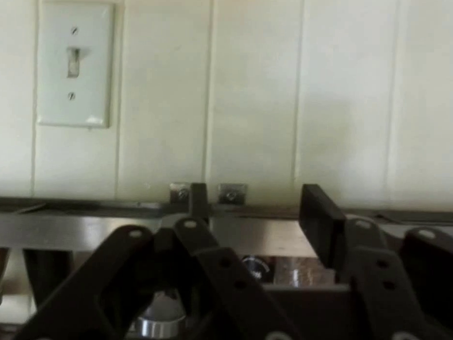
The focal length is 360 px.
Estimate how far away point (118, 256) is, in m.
0.10
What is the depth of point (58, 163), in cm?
34.3
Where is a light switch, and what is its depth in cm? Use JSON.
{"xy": [74, 59], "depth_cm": 34.1}
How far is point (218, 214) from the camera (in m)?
0.27
